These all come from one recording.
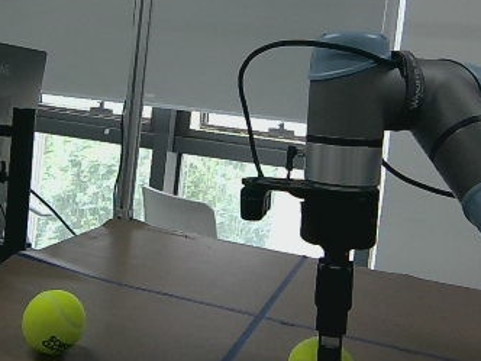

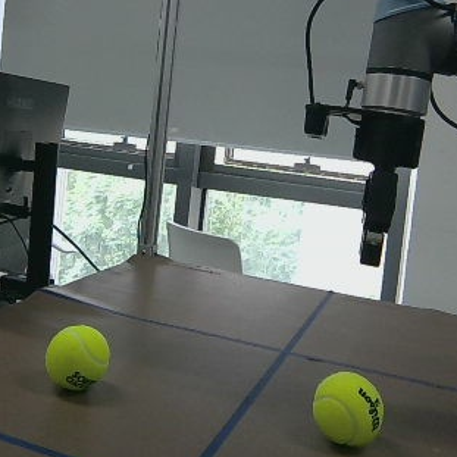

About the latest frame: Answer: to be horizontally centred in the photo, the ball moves left.
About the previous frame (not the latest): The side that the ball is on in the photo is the left.
